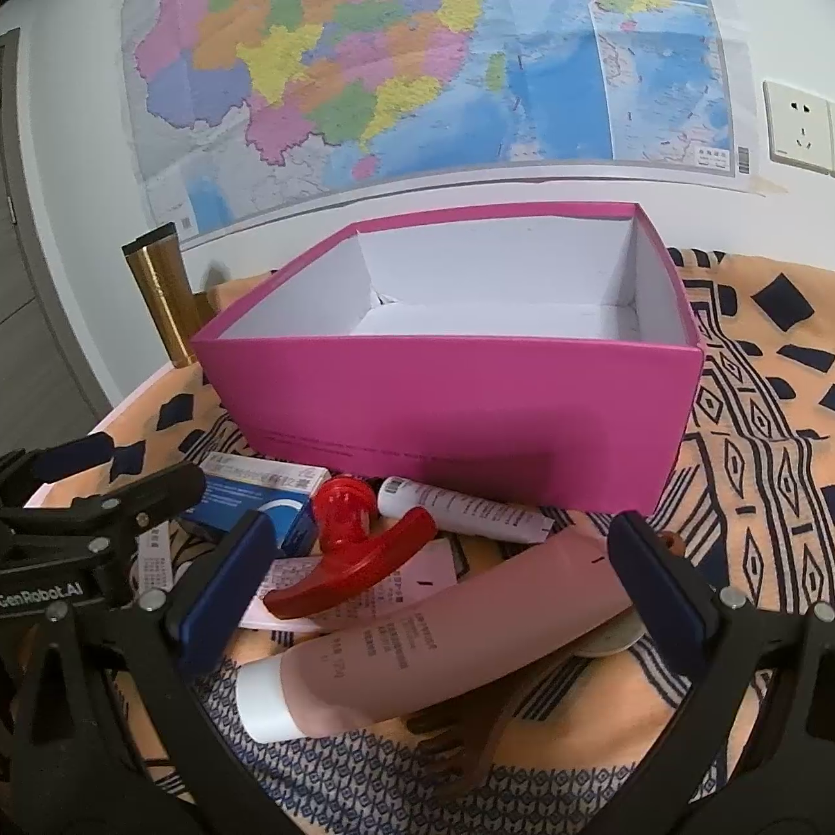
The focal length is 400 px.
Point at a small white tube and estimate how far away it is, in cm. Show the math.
Position in the image: (462, 511)
Endpoints: (459, 534), (468, 496)
Span in the image = √((468 - 459)² + (534 - 496)²) = 39 px
Physical span ≈ 2.0 cm
Distance = focal length · physical span / span in the image = 400 · 2.0 / 39 = 20.5 cm
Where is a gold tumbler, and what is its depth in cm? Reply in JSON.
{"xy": [163, 296], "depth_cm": 41.5}
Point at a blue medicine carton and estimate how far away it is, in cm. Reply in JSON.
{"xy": [250, 498], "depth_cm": 21.2}
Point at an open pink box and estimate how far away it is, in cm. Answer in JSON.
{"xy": [455, 412], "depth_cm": 17.9}
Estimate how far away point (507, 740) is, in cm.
11.1
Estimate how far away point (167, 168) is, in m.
0.473
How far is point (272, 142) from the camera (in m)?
0.405
